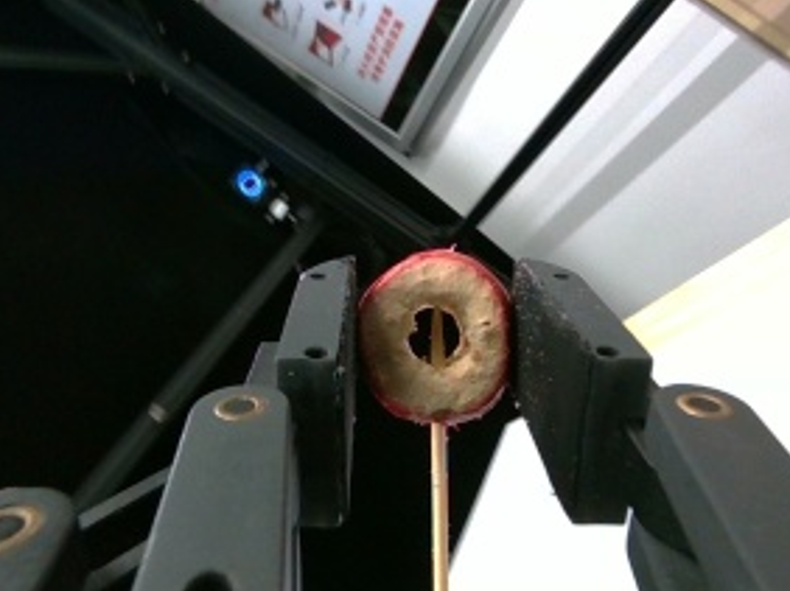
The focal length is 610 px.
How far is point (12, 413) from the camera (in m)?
1.234
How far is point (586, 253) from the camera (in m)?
1.835
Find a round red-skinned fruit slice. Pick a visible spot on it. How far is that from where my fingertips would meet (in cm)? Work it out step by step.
Where the fingertips would meet: pixel (433, 315), depth ≈ 11.2 cm
Round red-skinned fruit slice: pixel (438, 281), depth ≈ 11.3 cm
Forward = object depth - fingertip depth = 11.3 - 11.2 = 0.1 cm
Right of the fingertips ≈ 0.1 cm
Down from the fingertips ≈ -0.6 cm
Distance = sqrt(forward^2 + right^2 + down^2) = sqrt(0.1^2 + 0.1^2 + (-0.6)^2) = 0.6 cm
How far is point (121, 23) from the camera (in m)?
1.503
